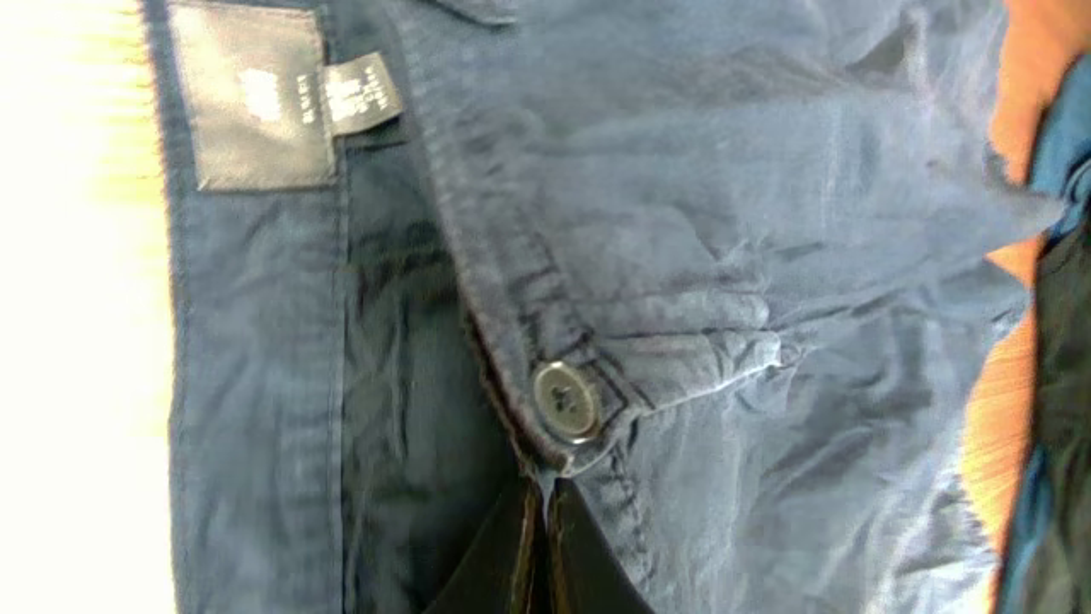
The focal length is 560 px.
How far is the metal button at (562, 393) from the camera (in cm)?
15.3
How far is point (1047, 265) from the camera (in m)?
0.468
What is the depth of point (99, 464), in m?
0.122
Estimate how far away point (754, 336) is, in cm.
22.0
